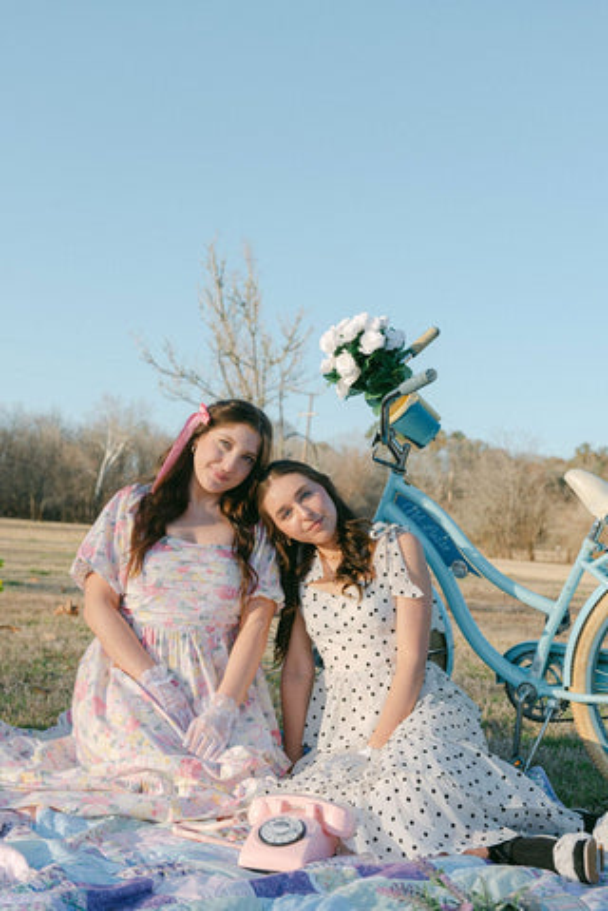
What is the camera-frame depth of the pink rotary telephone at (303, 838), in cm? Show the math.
Edges: (247, 835), (354, 835)
True size across the view ≈ 30.6 cm
Size in pixels = 354 − 247 = 107 px
Focal length ≈ 900 px
Distance = focal length × true size ÷ size in pixels = 900 × 30.6 ÷ 107 = 257.4 cm
